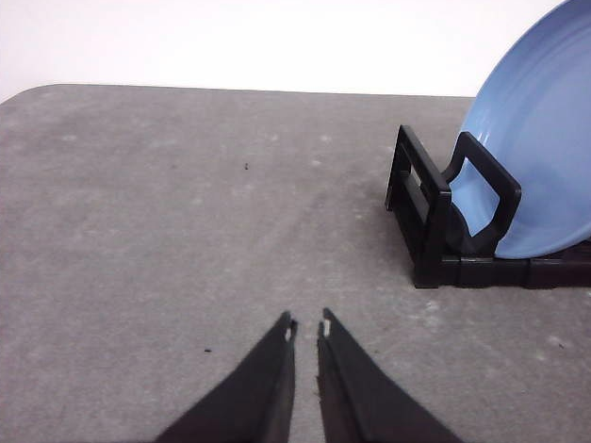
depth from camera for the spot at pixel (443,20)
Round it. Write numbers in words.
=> Twenty-six inches
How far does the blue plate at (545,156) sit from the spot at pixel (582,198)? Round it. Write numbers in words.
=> Two inches
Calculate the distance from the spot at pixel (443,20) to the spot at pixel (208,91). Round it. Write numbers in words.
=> Fifteen inches
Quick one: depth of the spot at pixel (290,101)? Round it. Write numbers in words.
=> Twenty-six inches
